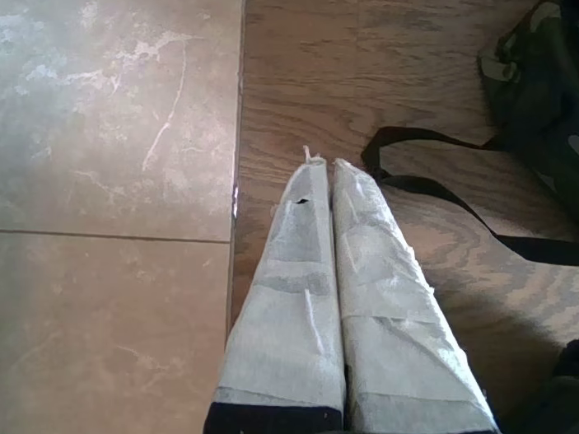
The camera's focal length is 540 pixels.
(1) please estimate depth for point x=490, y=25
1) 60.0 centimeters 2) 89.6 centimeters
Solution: 1
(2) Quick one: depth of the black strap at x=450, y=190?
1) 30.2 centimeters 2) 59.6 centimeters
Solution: 2
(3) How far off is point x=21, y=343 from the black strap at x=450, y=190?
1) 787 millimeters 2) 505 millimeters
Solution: 2
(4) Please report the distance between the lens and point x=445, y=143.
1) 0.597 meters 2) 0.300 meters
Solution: 1
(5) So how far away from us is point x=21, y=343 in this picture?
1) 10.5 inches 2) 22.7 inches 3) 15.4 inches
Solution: 2
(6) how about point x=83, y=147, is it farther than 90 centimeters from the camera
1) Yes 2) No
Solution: 2
